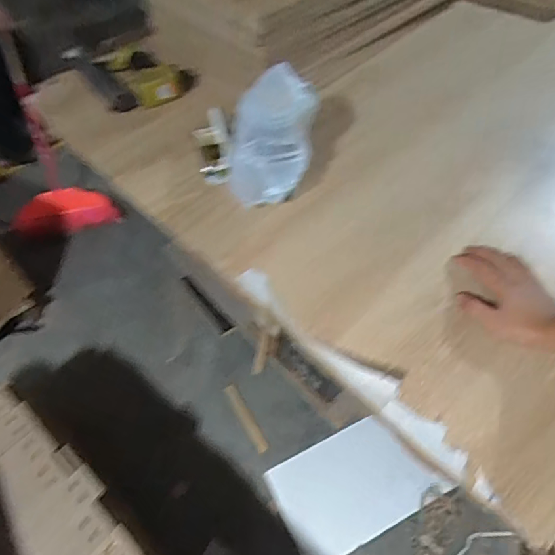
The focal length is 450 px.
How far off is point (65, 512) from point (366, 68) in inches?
43.89

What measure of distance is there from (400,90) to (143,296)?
3.750 feet

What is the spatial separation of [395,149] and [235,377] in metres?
0.878

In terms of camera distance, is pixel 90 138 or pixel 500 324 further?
pixel 90 138

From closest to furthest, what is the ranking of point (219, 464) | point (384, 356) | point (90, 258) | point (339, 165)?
1. point (384, 356)
2. point (339, 165)
3. point (219, 464)
4. point (90, 258)

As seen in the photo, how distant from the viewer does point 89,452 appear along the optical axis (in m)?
1.203

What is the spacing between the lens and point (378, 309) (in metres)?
0.679

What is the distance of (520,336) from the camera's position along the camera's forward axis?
609mm

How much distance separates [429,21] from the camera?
1096 millimetres

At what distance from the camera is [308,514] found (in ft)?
4.059

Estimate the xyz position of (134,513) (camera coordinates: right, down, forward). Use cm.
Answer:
(-36.6, 60.7, 115.4)

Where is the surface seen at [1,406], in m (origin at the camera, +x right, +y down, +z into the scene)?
(-0.609, 0.285, 0.993)

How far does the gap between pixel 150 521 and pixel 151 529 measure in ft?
0.073

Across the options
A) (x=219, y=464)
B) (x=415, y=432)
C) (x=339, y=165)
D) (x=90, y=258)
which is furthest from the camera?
(x=90, y=258)

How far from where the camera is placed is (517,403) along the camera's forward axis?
1.930 feet

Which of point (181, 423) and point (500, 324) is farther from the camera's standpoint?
point (181, 423)

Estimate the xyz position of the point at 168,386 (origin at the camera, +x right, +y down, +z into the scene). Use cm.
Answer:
(-33.5, 33.7, 138.7)

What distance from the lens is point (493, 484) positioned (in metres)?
0.530

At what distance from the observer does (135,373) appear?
1375mm

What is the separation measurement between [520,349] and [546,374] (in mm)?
44

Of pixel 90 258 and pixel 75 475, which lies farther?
pixel 90 258

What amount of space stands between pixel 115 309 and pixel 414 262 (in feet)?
4.221

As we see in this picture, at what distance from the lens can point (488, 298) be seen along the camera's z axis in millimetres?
657
